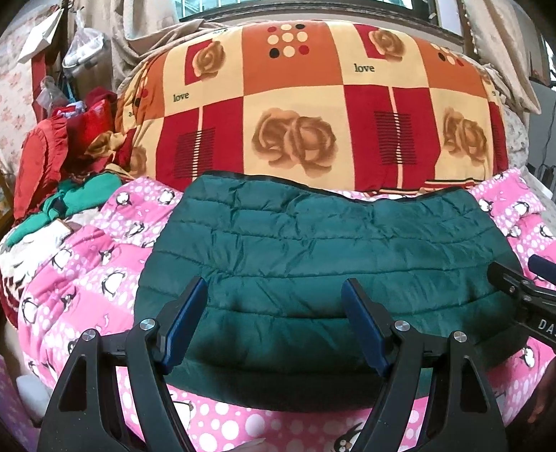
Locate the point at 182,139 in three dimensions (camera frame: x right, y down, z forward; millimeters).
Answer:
(-270, -246, 549)

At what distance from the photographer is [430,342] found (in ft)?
0.21

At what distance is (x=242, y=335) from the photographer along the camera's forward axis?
0.14m

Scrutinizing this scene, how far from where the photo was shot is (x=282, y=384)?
12.2cm

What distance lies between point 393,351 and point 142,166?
0.71 m

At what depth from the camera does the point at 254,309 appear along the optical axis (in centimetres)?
15.9

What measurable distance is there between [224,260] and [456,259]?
0.24 meters

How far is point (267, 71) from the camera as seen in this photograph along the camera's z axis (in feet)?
1.56

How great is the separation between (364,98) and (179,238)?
52.3 cm

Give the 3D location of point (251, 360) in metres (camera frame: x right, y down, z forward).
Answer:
(-0.018, 0.093, 0.132)

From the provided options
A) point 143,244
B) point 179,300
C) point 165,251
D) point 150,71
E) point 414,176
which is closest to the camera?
point 179,300

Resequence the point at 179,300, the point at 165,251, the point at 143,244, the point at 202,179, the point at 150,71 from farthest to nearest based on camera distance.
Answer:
the point at 150,71 > the point at 143,244 > the point at 202,179 > the point at 165,251 > the point at 179,300

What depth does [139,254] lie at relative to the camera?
1.133 feet

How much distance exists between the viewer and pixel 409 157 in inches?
18.26

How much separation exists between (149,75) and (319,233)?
0.75 meters

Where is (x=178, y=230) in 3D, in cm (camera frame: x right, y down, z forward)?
(-10.6, 0.4, 21.7)

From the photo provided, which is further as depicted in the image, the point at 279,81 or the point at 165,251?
the point at 279,81

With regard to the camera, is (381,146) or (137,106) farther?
(137,106)

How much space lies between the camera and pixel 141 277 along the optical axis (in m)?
0.17

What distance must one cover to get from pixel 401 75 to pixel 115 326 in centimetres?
80.1

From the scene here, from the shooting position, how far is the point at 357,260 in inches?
7.13
